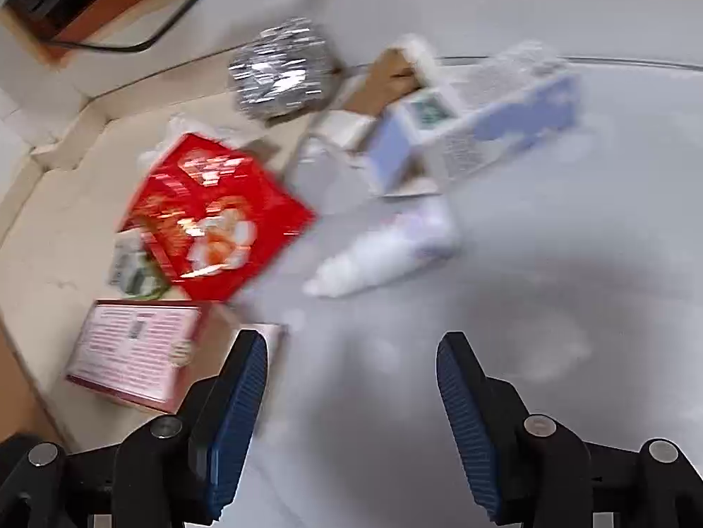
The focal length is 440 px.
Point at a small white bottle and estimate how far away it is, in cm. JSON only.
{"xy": [389, 248], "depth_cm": 20.9}
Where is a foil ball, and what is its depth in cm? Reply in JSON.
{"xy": [283, 78], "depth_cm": 31.9}
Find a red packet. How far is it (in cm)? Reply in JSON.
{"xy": [212, 220], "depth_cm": 24.8}
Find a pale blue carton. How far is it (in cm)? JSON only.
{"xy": [473, 128], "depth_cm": 20.7}
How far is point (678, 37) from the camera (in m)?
0.212
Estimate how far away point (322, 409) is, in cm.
19.2
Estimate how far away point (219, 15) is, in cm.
37.3
